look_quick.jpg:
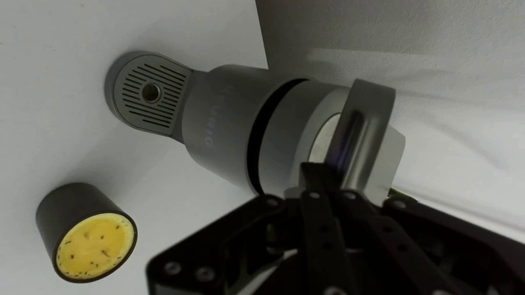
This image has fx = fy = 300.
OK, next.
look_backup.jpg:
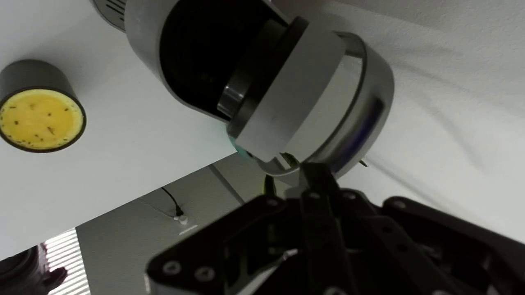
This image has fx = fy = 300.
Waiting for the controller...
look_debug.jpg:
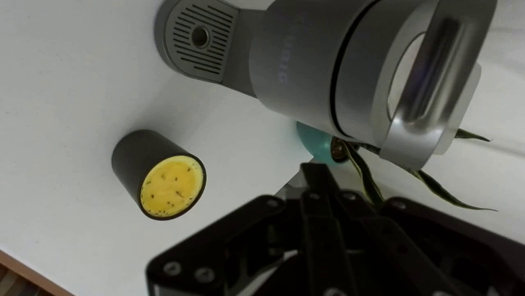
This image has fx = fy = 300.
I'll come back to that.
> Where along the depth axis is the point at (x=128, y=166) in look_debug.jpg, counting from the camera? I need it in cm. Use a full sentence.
The point at (x=128, y=166) in look_debug.jpg sits 38.0 cm from the camera.
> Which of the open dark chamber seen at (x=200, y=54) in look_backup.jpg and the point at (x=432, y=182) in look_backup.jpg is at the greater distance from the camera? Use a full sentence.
Between the point at (x=432, y=182) in look_backup.jpg and the open dark chamber seen at (x=200, y=54) in look_backup.jpg, the one that lies farther from the camera is the point at (x=432, y=182) in look_backup.jpg.
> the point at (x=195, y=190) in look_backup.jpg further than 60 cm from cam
Yes.
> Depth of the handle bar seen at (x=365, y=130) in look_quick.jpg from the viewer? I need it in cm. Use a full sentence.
In camera coordinates, the handle bar seen at (x=365, y=130) in look_quick.jpg has a depth of 15.9 cm.
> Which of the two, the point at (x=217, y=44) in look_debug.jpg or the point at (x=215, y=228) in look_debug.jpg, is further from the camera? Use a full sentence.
Depth comparison of the point at (x=217, y=44) in look_debug.jpg and the point at (x=215, y=228) in look_debug.jpg: the farther is the point at (x=217, y=44) in look_debug.jpg.
